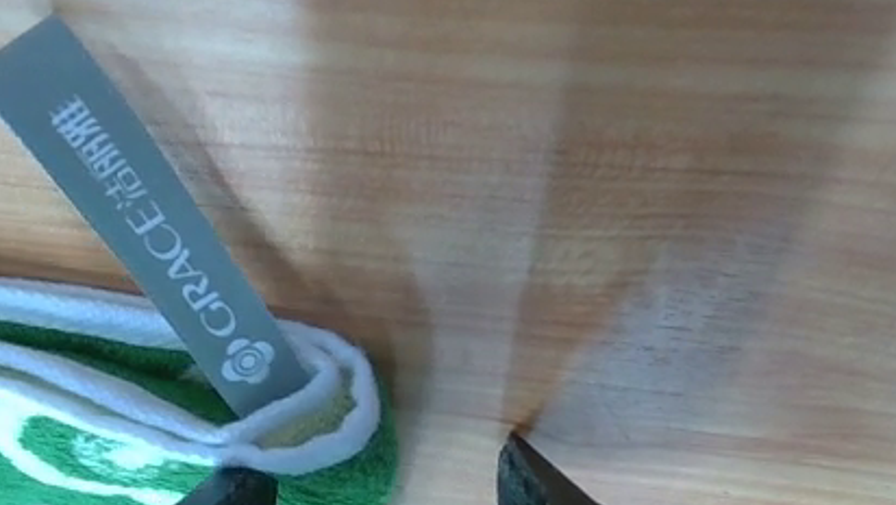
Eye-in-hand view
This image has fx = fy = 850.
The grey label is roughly 1.2 cm across.
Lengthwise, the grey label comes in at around 5.9 cm.
